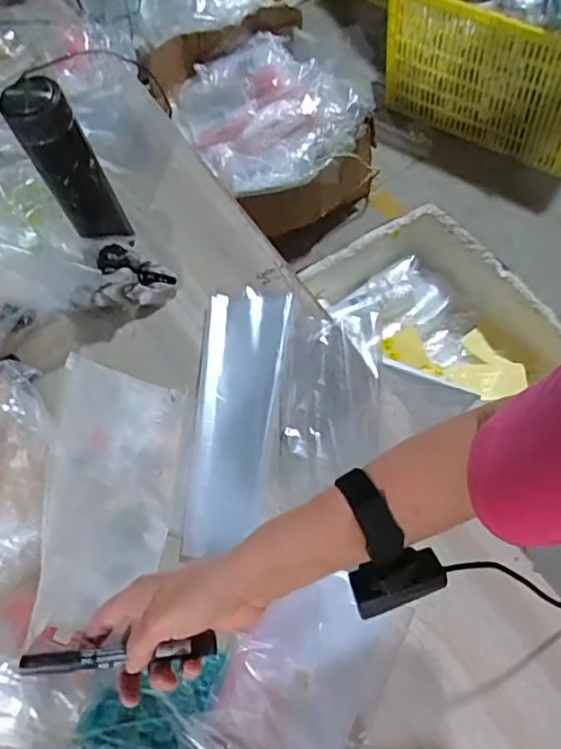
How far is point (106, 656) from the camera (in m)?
0.416
